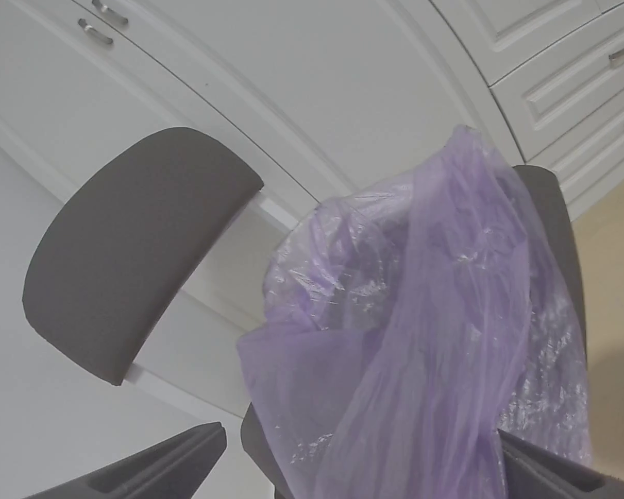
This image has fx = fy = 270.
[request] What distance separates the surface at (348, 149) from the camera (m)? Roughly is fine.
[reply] 0.49 m.
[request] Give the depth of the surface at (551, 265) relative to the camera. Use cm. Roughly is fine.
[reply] 14 cm.
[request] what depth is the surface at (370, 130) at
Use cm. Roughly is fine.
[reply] 47 cm.
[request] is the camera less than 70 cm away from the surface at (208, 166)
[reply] Yep.
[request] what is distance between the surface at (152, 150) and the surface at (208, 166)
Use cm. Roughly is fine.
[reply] 9 cm.
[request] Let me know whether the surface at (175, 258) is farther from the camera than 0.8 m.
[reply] Nope.
